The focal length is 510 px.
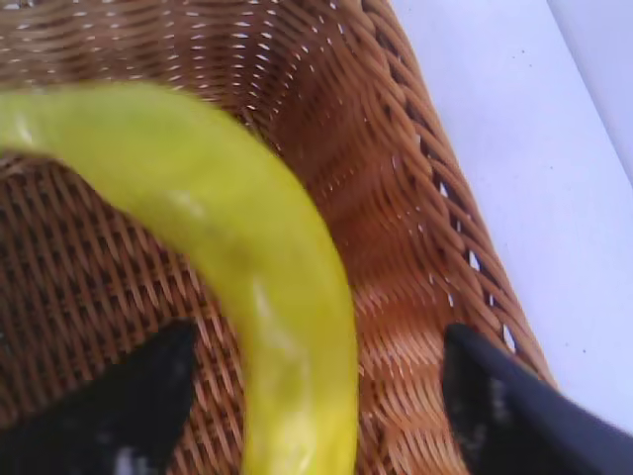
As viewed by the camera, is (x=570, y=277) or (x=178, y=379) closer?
(x=178, y=379)

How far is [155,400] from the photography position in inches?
3.37

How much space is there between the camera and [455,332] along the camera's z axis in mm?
113

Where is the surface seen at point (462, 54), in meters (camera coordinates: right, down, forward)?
(0.070, -0.085, 0.252)

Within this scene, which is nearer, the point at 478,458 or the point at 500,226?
the point at 478,458

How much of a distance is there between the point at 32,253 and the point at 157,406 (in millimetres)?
122

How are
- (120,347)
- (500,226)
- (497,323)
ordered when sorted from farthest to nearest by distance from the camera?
(500,226)
(120,347)
(497,323)

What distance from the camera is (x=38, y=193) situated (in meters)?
0.184

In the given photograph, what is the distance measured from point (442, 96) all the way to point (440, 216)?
11.9 cm

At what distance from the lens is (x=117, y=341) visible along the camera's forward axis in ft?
0.602

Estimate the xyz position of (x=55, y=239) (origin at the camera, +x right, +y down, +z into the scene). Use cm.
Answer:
(-9.4, 0.5, 18.3)

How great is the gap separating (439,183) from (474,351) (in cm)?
5.7

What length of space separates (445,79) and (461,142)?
32 millimetres

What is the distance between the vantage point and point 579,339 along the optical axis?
248mm

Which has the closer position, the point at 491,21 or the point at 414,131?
the point at 414,131

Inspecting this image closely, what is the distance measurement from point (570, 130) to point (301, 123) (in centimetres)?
15.4

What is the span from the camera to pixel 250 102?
8.21 inches

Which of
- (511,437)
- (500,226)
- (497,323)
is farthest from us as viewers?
(500,226)

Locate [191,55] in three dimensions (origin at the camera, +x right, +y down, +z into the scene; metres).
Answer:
(-0.045, -0.060, 0.181)

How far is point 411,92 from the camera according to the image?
0.148m

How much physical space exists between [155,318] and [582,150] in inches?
8.79

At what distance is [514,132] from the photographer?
0.255 m

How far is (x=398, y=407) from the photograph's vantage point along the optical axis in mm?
191
